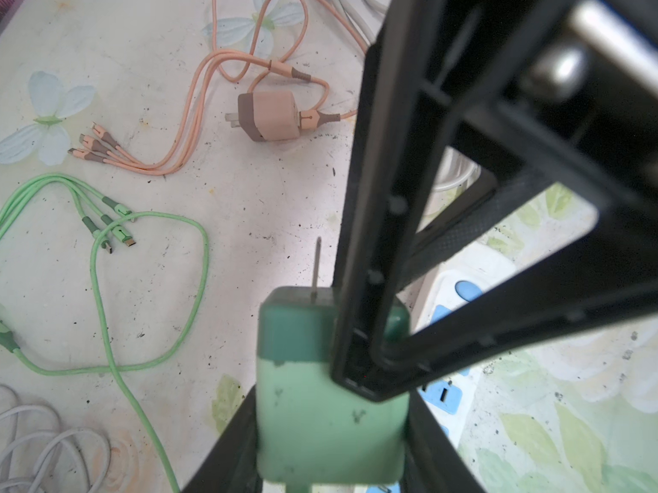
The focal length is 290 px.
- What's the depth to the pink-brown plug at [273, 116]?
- About 9.2 inches.
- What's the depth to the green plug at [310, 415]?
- About 2.9 inches.
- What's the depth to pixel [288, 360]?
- About 2.8 inches.
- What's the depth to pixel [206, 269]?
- About 9.9 inches.
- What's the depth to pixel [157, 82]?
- About 11.7 inches.
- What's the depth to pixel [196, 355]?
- About 9.3 inches.
